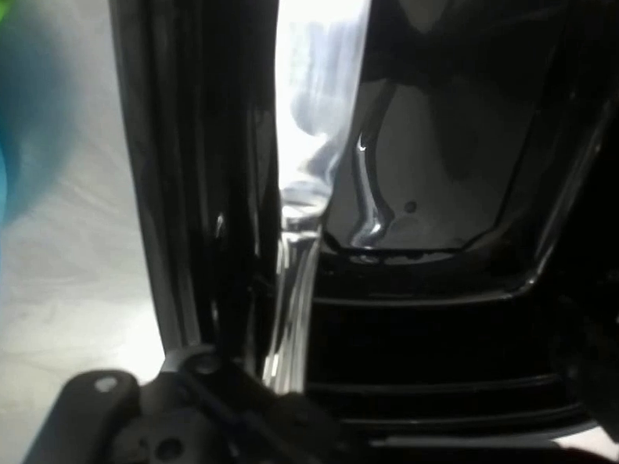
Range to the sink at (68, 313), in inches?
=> 8.4
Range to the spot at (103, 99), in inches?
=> 6.8
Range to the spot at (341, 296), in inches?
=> 8.4
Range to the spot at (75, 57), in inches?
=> 6.5
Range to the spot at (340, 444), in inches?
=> 3.4
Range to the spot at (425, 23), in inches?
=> 6.4
